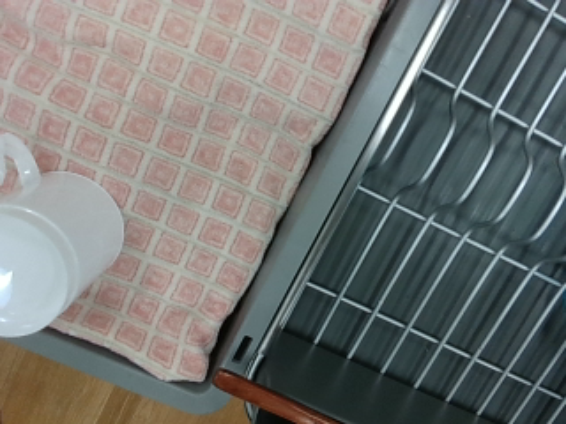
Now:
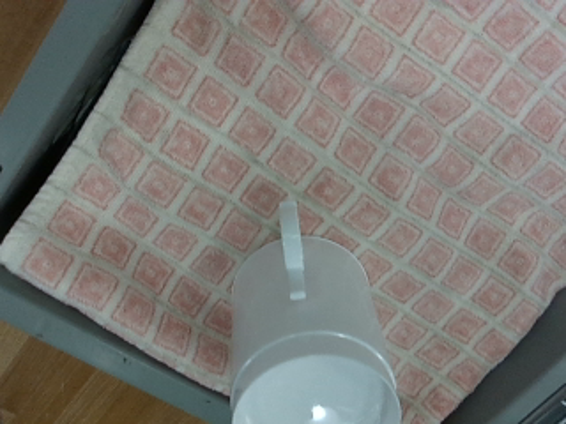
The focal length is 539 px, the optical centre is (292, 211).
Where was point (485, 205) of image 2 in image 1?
[196, 126]
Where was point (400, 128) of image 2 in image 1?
[98, 71]
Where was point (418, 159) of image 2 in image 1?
[120, 94]
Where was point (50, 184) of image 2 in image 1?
out of view
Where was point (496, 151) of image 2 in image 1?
[182, 77]
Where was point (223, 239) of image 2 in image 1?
out of view
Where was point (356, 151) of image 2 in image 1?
[69, 96]
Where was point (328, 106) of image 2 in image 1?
[39, 66]
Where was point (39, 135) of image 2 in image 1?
out of view
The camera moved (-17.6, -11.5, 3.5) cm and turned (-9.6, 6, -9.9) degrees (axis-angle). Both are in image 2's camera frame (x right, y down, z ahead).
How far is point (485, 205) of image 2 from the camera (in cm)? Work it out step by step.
Same point in image 1: (196, 126)
Lens distortion: small
Corrected for the turn = (196, 126) rotated by (9.6, -6, 9.9) degrees = (156, 5)
Shift in x = 156 - 485 = -329 px
Pixels from centre = 156 - 292 = -136 px
Depth = (focal length · move right - pixels from centre · move ahead) / shift = (539 · (-17.6) - (-136) · 3.5) / (-329) = (-9486.4 - (-476)) / (-329) = -9010.4 / (-329) = 27.4 cm
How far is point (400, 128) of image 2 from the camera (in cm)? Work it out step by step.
Same point in image 1: (98, 71)
Lens distortion: small
Corrected for the turn = (98, 71) rotated by (9.6, -6, 9.9) degrees = (55, -80)
Shift in x = 55 - 400 = -345 px
Pixels from centre = 55 - 292 = -237 px
Depth = (focal length · move right - pixels from centre · move ahead) / shift = (539 · (-17.6) - (-237) · 3.5) / (-345) = (-9486.4 - (-829.5)) / (-345) = -8656.9 / (-345) = 25.1 cm
